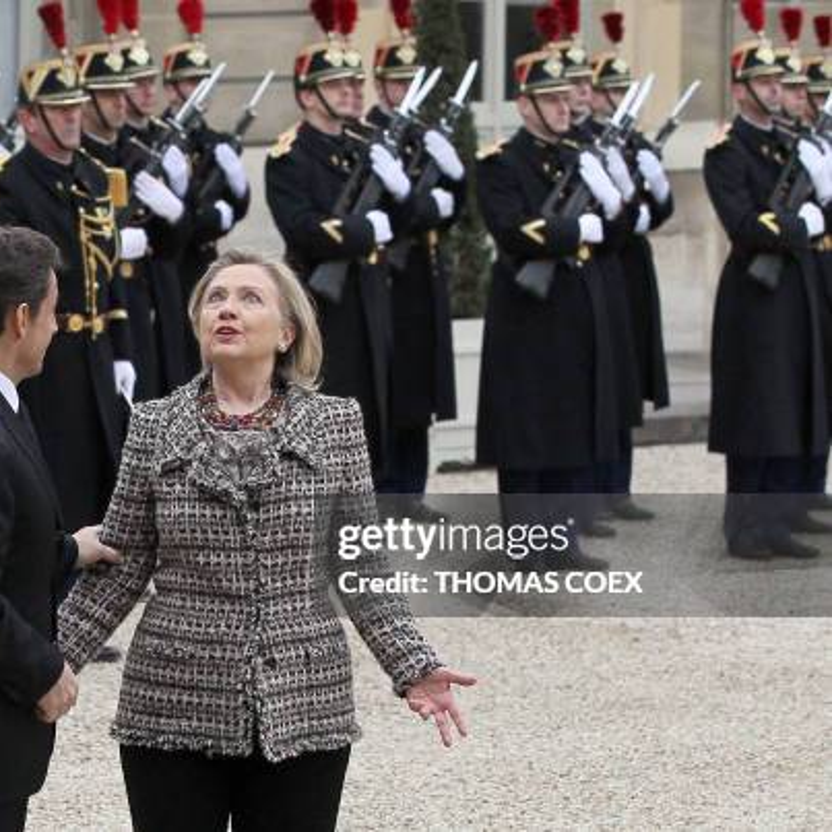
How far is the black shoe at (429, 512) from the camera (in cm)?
1168.8
